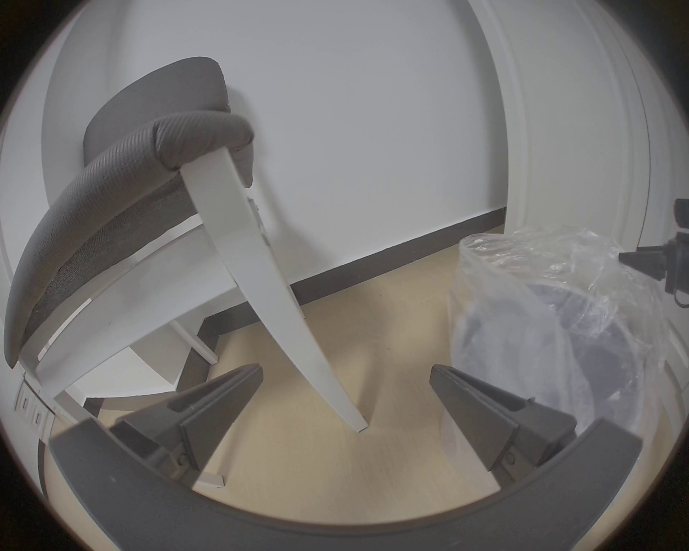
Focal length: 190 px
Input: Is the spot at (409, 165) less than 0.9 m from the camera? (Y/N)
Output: Y
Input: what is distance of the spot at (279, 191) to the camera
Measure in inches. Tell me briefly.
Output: Relative to the camera, the spot at (279, 191) sits at a depth of 18.2 in.
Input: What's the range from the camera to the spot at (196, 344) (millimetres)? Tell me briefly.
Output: Along the camera's viewing axis, the spot at (196, 344) is 438 mm out.
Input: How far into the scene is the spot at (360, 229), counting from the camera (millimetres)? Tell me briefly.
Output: The z-distance from the camera to the spot at (360, 229) is 577 mm.
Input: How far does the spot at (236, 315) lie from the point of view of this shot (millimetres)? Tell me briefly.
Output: The camera is separated from the spot at (236, 315) by 587 mm.
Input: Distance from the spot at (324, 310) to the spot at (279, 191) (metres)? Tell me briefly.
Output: The spot at (324, 310) lies at a distance from the spot at (279, 191) of about 0.382 m.
